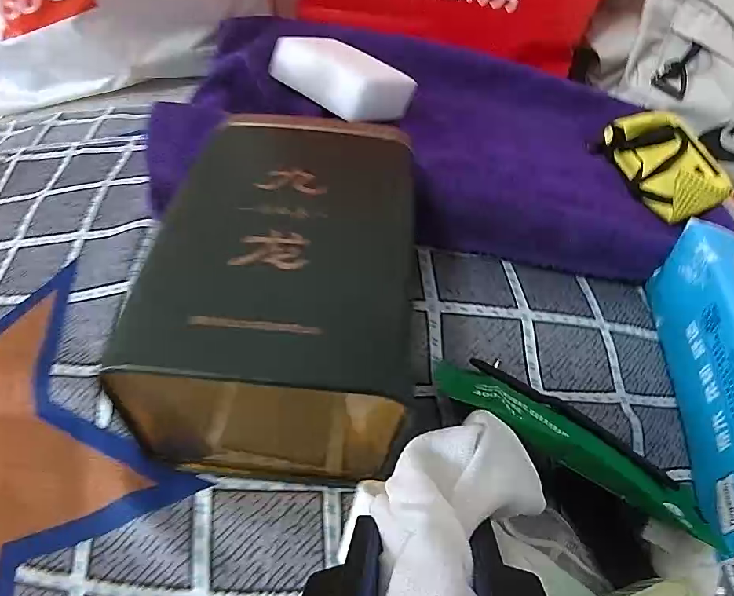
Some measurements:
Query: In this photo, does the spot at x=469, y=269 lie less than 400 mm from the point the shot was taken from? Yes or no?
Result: Yes.
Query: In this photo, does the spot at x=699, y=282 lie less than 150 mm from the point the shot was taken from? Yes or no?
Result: No.
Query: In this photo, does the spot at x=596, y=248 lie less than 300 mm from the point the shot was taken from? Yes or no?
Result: Yes.
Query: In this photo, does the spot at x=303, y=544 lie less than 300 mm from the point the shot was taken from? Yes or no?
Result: Yes.
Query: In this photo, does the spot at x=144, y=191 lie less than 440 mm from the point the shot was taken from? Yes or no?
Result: Yes.
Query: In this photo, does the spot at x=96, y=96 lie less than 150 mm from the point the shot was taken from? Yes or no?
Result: No.
